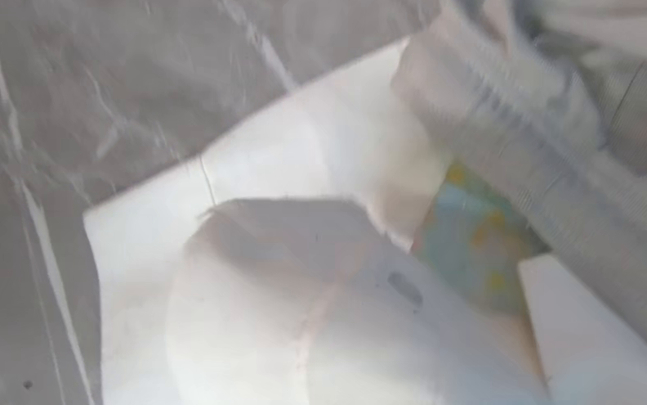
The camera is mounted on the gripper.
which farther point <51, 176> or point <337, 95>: Point <51, 176>.
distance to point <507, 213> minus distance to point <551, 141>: 2.7 cm.
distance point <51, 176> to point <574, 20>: 22.8 cm.
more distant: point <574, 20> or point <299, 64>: Point <299, 64>.
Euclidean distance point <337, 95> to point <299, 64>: 2.7 cm.
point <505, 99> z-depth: 17.5 cm.
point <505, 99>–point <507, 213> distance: 4.1 cm.
